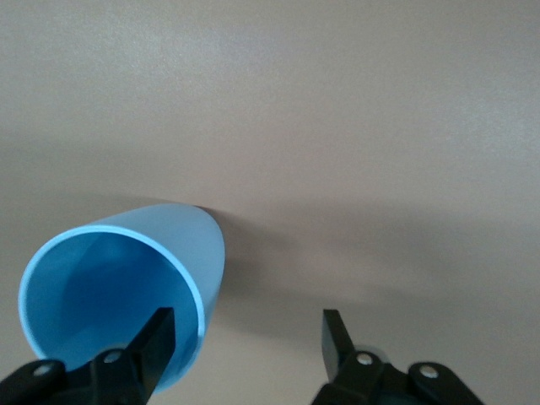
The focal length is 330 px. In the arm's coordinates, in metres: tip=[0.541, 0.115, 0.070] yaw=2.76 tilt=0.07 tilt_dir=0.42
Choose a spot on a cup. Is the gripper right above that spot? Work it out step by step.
Cup: pixel (119, 279)
Spot straight below the gripper: (261, 270)
Gap right in the image ≈ -0.081 m
Gap up in the image ≈ 0.011 m (measured in the arm's xy plane; from this camera angle, the point appears below the landing spot)
Image right, in the arm's axes = (cos(yaw), sin(yaw)) = (cos(2.76), sin(2.76)) = (-0.928, 0.372)
Image up, in the arm's axes = (-sin(yaw), cos(yaw)) = (-0.372, -0.928)
Move = gap right × image right + gap up × image up = -0.081 × (-0.928, 0.372) + 0.011 × (-0.372, -0.928) = (0.071, -0.040) m
New position = tip + move = (0.541, 0.115) + (0.071, -0.040) = (0.612, 0.075) m
Length of the move = √(0.071² + (-0.040)²) = 0.081 m
Lined up (within 0.02 m)? 0.081 ≥ 0.02, so no
